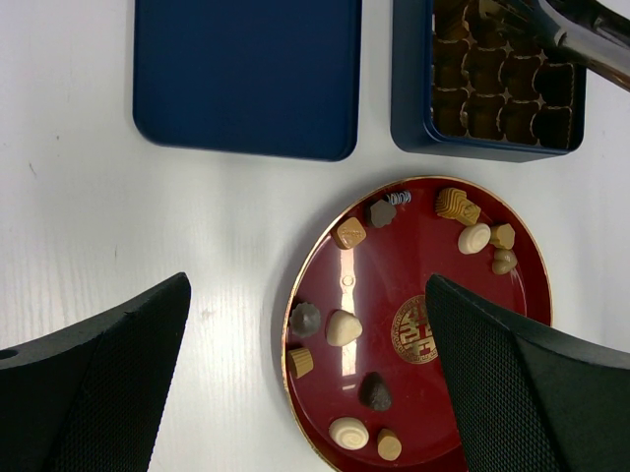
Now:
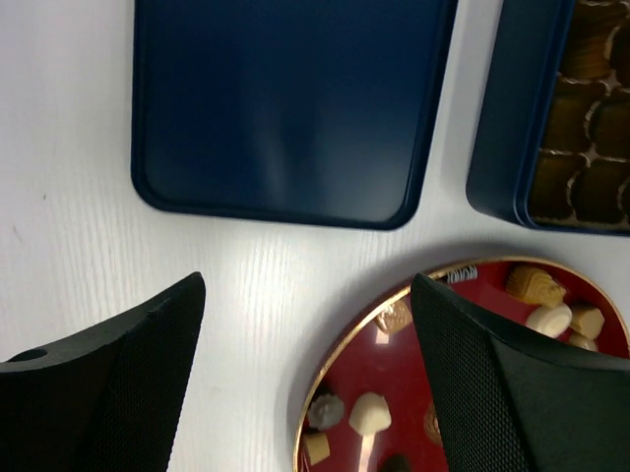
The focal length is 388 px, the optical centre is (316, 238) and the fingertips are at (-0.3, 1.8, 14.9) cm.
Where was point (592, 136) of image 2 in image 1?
[467, 76]
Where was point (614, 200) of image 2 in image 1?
[495, 125]
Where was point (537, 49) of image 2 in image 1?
[418, 20]
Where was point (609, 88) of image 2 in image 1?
[470, 44]
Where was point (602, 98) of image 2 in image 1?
[468, 51]
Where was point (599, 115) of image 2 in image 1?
[469, 64]
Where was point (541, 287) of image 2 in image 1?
[461, 204]
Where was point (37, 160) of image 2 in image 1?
[54, 108]
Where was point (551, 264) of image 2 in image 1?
[465, 182]
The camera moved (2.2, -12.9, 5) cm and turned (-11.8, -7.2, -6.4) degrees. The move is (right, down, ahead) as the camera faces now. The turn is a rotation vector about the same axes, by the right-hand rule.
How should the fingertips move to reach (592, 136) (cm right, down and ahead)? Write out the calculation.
In image 1: (467, 76)
Lens distortion: small
With the camera's turn undone = (467, 76) rotated by (11.8, 7.2, 6.4) degrees = (575, -18)
Disparity in y = -18 - 136 = -154 px
Pixels from centre = -18 - 238 = -256 px
Depth = (focal length * move down - pixels from centre * move ahead) / disparity = (388 * (-12.9) - (-256) * 5) / (-154) = (-5005.2 - (-1280)) / (-154) = -3725.2 / (-154) = 24.2 cm
Right of the camera: about 17.5 cm
Down from the camera: about -6.5 cm
From the fingertips = (right, down, depth) - fingertips = (17.5, -6.5, 24.2) - (-0.3, 1.8, 14.9) = (17.8, -8.3, 9.3) cm
Would the fingertips close on that exact spot? no
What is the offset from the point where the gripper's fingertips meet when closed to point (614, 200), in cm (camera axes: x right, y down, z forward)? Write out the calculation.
In image 1: (495, 125)
Lens distortion: small
With the camera's turn undone = (495, 125) rotated by (11.8, 7.2, 6.4) degrees = (596, 47)
Disparity in y = 47 - 200 = -153 px
Pixels from centre = 47 - 238 = -191 px
Depth = (focal length * move down - pixels from centre * move ahead) / disparity = (388 * (-12.9) - (-191) * 5) / (-153) = (-5005.2 - (-955)) / (-153) = -4050.2 / (-153) = 26.5 cm
Right of the camera: about 20.7 cm
Down from the camera: about -2.6 cm
From the fingertips = (right, down, depth) - fingertips = (20.7, -2.6, 26.5) - (-0.3, 1.8, 14.9) = (21.0, -4.4, 11.6) cm
Would the fingertips close on that exact spot? no
